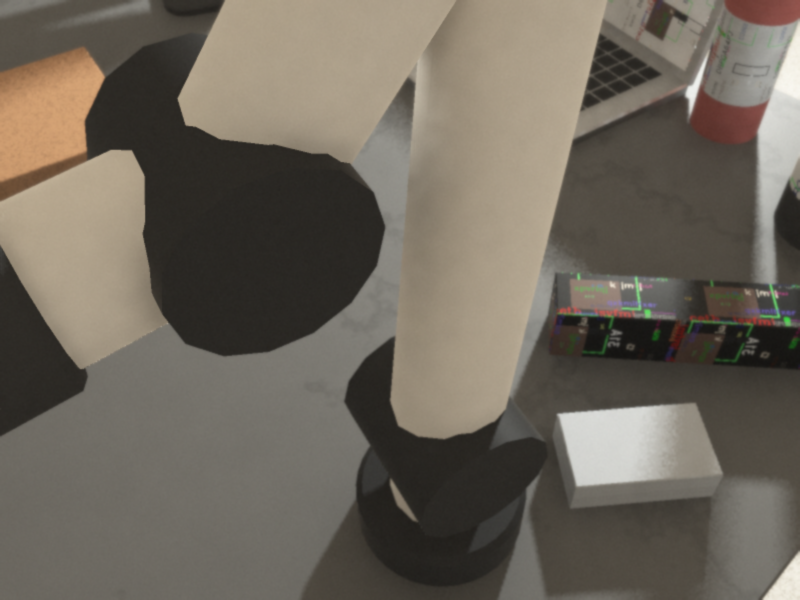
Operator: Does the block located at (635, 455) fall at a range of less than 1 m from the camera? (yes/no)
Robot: yes
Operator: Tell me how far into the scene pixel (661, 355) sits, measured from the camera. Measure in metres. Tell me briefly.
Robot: In this image, the depth of pixel (661, 355) is roughly 0.578 m.
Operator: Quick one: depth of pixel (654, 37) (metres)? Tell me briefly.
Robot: The range from the camera to pixel (654, 37) is 0.796 m.
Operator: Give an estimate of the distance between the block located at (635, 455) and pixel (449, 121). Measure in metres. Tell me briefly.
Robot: A straight line from the block located at (635, 455) to pixel (449, 121) would be 0.301 m long.
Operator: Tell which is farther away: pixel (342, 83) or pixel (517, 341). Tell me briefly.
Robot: Between pixel (342, 83) and pixel (517, 341), the greater distance from the camera belongs to pixel (517, 341).
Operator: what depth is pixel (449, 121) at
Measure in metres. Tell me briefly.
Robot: Pixel (449, 121) lies at roughly 0.278 m from the camera.
